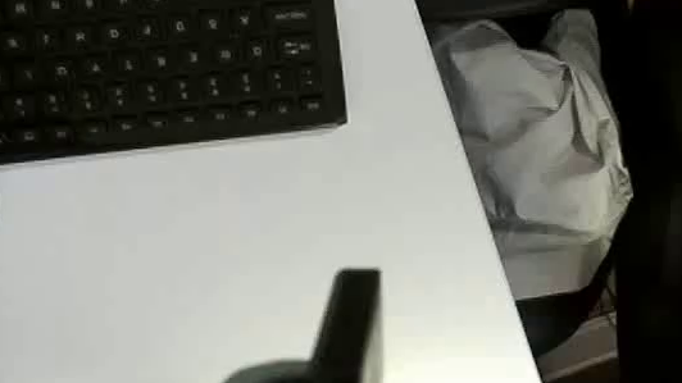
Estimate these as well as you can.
Between the spot at pixel (x=258, y=113) and the spot at pixel (x=287, y=346), the one that comes first in depth is the spot at pixel (x=258, y=113).
From the lens, the spot at pixel (x=307, y=4) is about 57 cm away.
Out of the spot at pixel (x=376, y=51) and the spot at pixel (x=662, y=265), closest to the camera is the spot at pixel (x=376, y=51).
When the spot at pixel (x=154, y=137) and the spot at pixel (x=477, y=37) are compared by distance to the camera, the closer is the spot at pixel (x=154, y=137).
The spot at pixel (x=376, y=51) and the spot at pixel (x=662, y=265) sit about 39 cm from each other.
In the real scene, the spot at pixel (x=477, y=37) and the spot at pixel (x=287, y=346) are separated by 30 cm, point to point.
A straight line from the spot at pixel (x=307, y=4) to the spot at pixel (x=258, y=113) would be 8 cm long.
